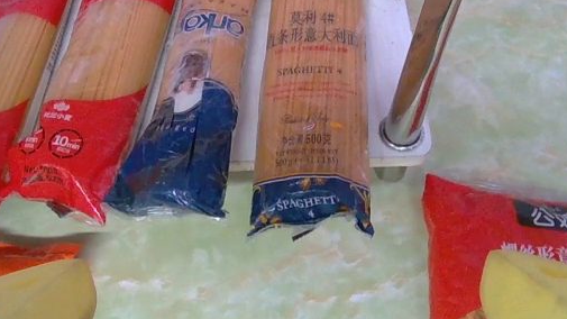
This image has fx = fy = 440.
Hey, is the red pack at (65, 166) at most 0.5 meters away from the gripper's fingertips if you measure in a straight line? Write 1 for yes and 0 for no.
Answer: 1
Given that the spaghetti packet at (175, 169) won't move, must the red pack go left or right to reach it?
Answer: Right
Would a 0.1 meters forward shift leave the gripper's fingertips beyond the spaghetti packet? Write 1 for yes and 0 for no.
Answer: 0
